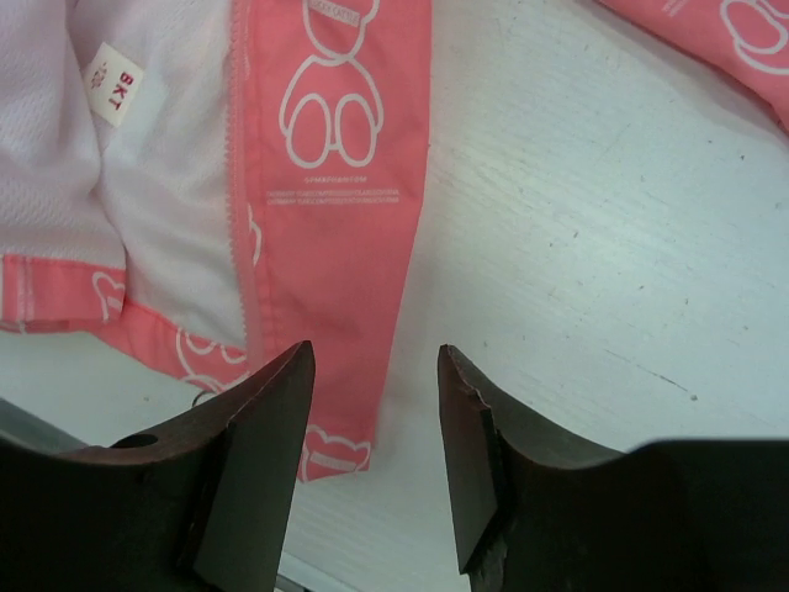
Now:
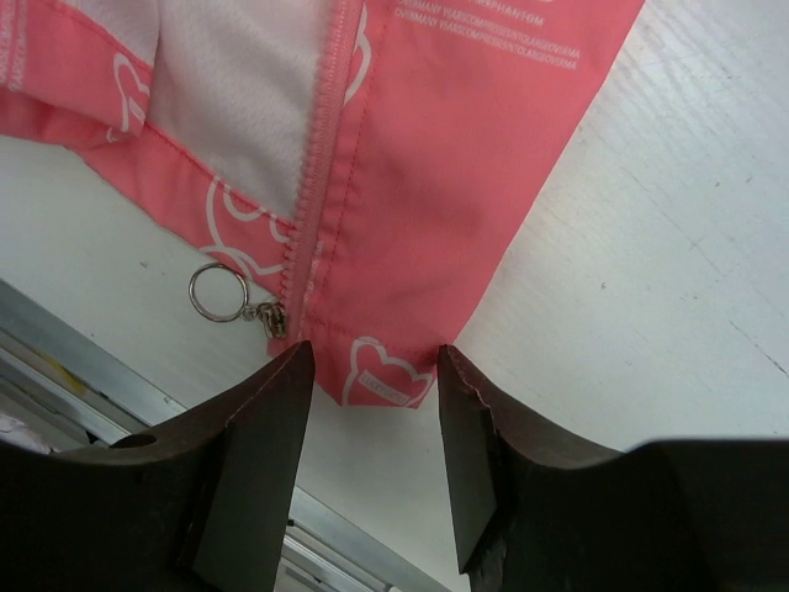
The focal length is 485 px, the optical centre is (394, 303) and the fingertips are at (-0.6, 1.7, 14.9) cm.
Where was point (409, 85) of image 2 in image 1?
[290, 244]
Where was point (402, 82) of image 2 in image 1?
[284, 243]
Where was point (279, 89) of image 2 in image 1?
[207, 267]
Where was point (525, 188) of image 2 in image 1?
[391, 292]
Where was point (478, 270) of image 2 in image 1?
[376, 359]
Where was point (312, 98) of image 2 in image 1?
[233, 268]
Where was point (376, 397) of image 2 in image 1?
[329, 470]
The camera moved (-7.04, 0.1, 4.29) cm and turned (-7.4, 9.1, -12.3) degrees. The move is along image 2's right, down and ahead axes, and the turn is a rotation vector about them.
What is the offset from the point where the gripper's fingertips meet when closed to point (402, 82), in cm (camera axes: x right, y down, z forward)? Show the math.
In image 1: (284, 243)
Lens distortion: small
Without the rotation = (284, 243) rotated by (7.4, -9.1, 12.3) degrees = (219, 141)
Shift in x = 219 - 402 = -183 px
Pixels from centre = 219 - 394 = -175 px
Depth = (focal length * move right - pixels from centre * move ahead) / shift = (485 * (-7.04) - (-175) * 4.29) / (-183) = (-3414.4 - (-750.75)) / (-183) = -2663.65 / (-183) = 14.6 cm
Right of the camera = (x - centre x) * depth / focal length = (402 - 394) * 14.6 / 485 = 0.2 cm
Down from the camera = (y - centre y) * depth / focal length = (82 - 303) * 14.6 / 485 = -6.7 cm
From the fingertips = (right, down, depth) - fingertips = (0.2, -6.7, 14.6) - (-0.6, 1.7, 14.9) = (0.8, -8.4, -0.3) cm
Would the fingertips close on that exact spot? no
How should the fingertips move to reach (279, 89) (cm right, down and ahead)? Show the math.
In image 1: (207, 267)
Lens distortion: small
Without the rotation = (207, 267) rotated by (7.4, -9.1, 12.3) degrees = (127, 146)
Shift in x = 127 - 279 = -152 px
Pixels from centre = 127 - 394 = -267 px
Depth = (focal length * move right - pixels from centre * move ahead) / shift = (485 * (-7.04) - (-267) * 4.29) / (-152) = (-3414.4 - (-1145.43)) / (-152) = -2268.97 / (-152) = 14.9 cm
Right of the camera = (x - centre x) * depth / focal length = (279 - 394) * 14.9 / 485 = -3.5 cm
Down from the camera = (y - centre y) * depth / focal length = (89 - 303) * 14.9 / 485 = -6.6 cm
From the fingertips = (right, down, depth) - fingertips = (-3.5, -6.6, 14.9) - (-0.6, 1.7, 14.9) = (-2.9, -8.3, 0.0) cm
Would the fingertips close on that exact spot? no
